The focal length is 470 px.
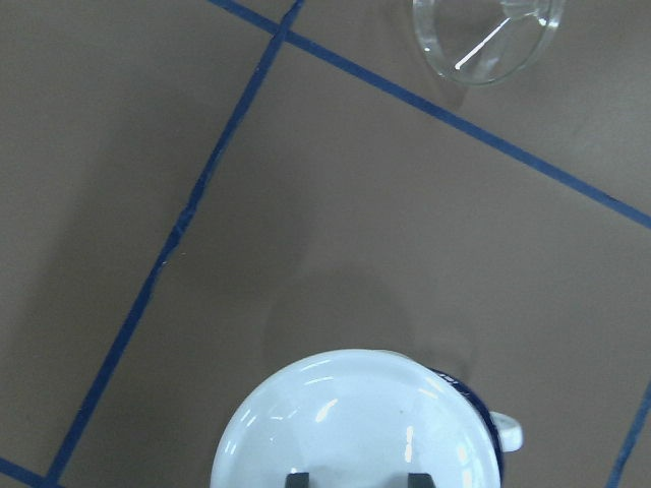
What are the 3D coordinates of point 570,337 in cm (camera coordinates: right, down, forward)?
(19.8, 7.3, 38.4)

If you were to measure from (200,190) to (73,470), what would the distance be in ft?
0.75

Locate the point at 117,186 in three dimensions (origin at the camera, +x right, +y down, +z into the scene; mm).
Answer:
(-160, -46, 364)

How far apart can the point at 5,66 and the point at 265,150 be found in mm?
211

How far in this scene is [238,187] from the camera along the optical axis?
14.57 inches

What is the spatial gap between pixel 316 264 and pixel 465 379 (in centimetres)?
14.9

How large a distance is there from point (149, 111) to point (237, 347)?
0.20m

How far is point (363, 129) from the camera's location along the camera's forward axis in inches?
14.94

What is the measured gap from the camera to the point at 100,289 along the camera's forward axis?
358mm

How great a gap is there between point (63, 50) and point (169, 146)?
112 millimetres

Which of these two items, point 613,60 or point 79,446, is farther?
point 613,60

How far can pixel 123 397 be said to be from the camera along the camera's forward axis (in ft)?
1.17

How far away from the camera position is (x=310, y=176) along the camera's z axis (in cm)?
37.5

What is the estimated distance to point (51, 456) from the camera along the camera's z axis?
349 millimetres

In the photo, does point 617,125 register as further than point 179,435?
Yes

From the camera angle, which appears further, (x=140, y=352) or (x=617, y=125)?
(x=617, y=125)

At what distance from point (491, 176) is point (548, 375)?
16.7cm

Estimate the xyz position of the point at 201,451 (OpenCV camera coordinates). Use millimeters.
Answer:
(-94, 155, 357)

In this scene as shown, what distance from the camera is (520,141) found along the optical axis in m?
0.39

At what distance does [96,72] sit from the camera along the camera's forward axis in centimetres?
36.8

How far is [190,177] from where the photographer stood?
0.37 meters
